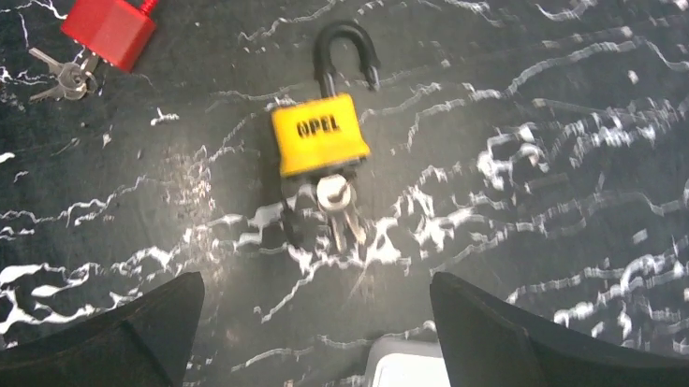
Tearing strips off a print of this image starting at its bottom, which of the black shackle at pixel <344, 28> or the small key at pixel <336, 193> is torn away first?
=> the small key
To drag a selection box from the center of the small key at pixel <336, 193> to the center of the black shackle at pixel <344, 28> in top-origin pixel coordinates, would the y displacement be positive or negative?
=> negative
